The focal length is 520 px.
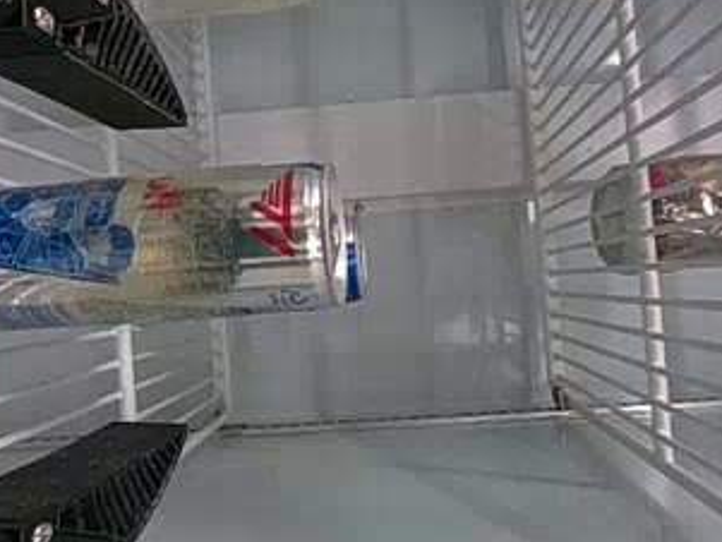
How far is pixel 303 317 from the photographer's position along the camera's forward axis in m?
0.468

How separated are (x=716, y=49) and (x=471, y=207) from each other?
0.259 m

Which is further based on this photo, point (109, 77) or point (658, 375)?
point (658, 375)

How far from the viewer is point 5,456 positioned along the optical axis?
0.426m

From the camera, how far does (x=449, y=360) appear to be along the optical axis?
1.502 ft

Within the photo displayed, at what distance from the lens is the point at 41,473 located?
13.0cm

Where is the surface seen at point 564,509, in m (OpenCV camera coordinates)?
(0.100, 0.117, 0.250)

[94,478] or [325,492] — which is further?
[325,492]

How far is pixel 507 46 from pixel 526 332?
253 mm

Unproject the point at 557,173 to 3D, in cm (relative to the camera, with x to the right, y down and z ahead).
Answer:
(16.2, -8.0, 42.5)

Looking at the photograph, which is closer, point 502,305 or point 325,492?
point 325,492

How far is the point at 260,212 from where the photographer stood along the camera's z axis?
16.5 cm

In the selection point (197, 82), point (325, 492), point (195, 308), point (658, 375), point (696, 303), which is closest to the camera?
point (195, 308)

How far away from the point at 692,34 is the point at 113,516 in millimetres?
553

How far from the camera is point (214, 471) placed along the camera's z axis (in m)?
0.345

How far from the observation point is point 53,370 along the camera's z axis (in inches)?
18.24

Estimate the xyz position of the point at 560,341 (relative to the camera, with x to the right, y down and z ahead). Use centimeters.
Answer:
(16.1, 5.7, 41.7)

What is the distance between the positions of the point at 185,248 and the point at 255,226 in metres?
0.023

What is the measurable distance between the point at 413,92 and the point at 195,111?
19.2cm

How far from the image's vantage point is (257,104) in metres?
0.474

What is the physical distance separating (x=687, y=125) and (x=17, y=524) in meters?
0.503

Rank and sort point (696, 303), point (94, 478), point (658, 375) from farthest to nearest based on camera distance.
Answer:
point (658, 375), point (696, 303), point (94, 478)

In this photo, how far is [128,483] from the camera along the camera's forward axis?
0.137 metres
